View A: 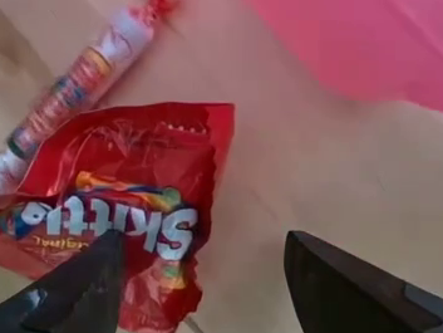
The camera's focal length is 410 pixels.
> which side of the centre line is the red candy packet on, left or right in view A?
left
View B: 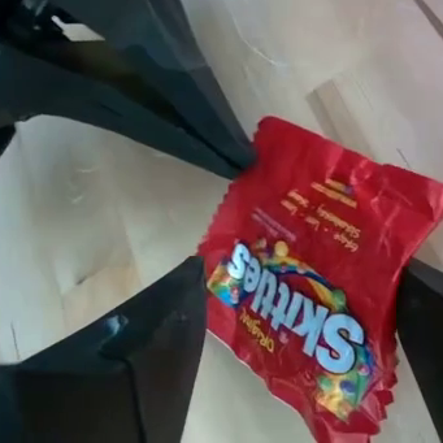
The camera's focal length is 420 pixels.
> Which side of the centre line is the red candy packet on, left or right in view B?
right
